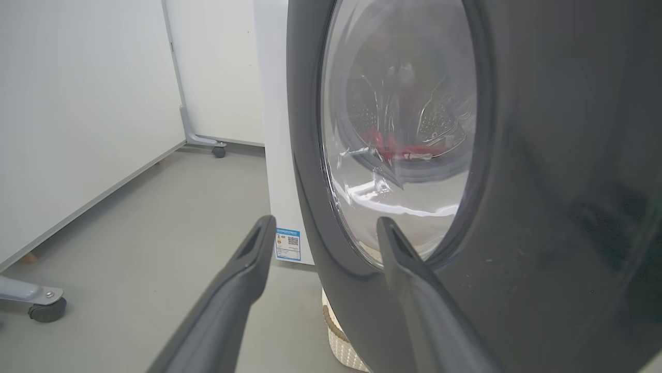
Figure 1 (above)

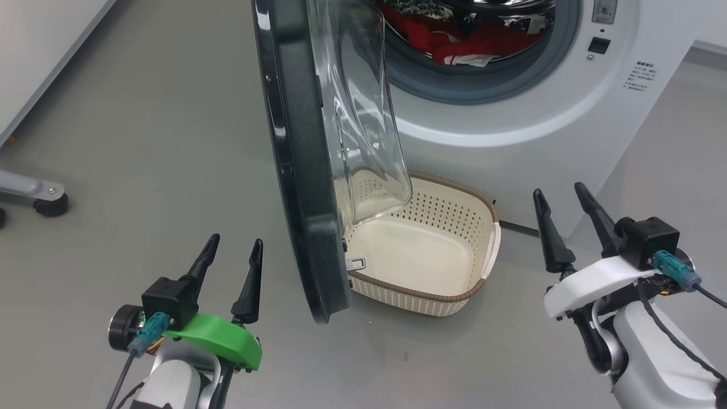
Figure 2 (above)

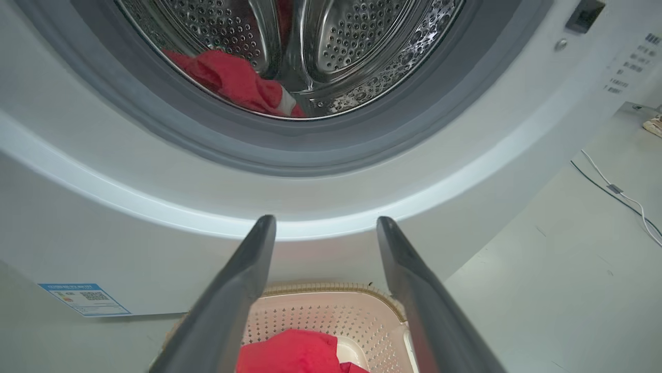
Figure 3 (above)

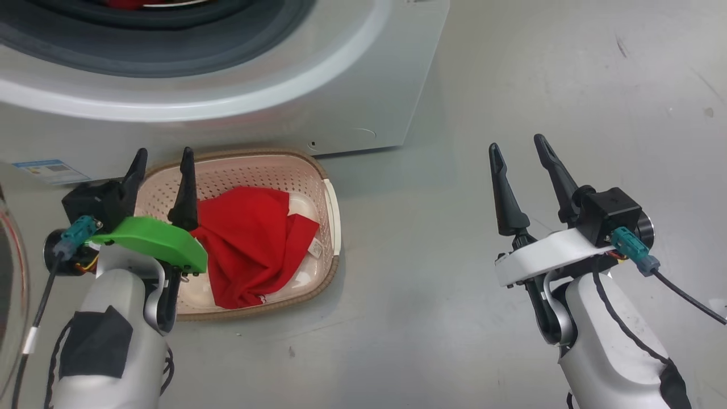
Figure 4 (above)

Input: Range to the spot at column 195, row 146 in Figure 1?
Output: 46.3 inches
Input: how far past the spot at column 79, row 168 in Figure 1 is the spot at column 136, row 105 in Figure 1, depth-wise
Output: 6.3 inches
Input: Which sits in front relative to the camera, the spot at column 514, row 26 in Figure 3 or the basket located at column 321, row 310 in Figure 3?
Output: the spot at column 514, row 26 in Figure 3
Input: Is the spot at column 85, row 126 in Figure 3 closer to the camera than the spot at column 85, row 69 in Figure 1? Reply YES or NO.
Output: YES
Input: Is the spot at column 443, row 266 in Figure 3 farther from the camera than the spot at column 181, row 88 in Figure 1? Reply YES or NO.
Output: NO
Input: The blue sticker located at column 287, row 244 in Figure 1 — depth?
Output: 24.1 inches
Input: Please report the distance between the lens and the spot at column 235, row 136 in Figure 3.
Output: 7.9 inches
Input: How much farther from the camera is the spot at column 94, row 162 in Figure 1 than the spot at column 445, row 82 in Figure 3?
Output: 20.7 inches
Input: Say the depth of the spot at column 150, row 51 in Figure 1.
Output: 33.7 inches
